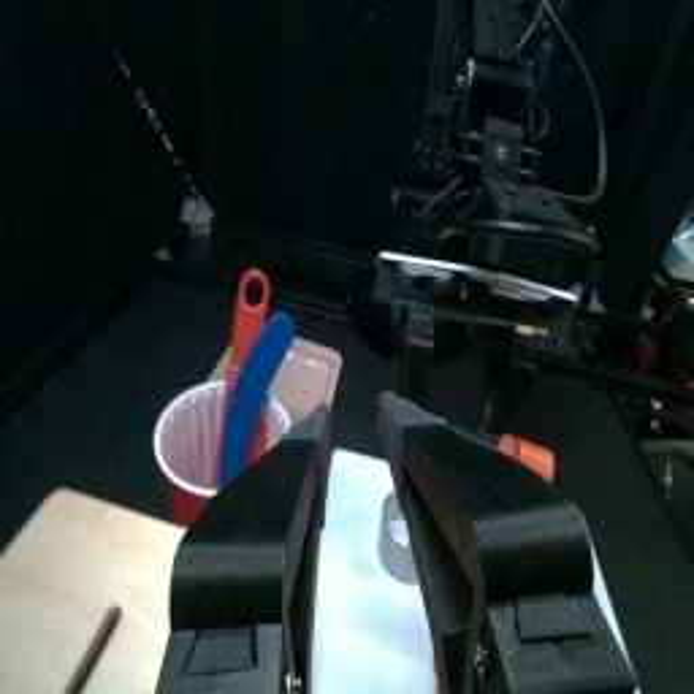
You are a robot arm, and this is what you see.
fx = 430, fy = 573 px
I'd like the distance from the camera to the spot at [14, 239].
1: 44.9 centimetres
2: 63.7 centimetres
1
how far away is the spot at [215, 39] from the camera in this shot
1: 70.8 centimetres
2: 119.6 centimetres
1
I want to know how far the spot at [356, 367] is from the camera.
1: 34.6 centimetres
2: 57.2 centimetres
2
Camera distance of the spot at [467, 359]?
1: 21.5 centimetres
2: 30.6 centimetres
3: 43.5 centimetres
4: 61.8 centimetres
4
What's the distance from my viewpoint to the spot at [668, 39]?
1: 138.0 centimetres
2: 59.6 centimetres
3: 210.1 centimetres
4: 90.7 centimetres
2
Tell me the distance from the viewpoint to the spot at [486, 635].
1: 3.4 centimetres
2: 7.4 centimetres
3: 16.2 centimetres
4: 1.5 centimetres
2
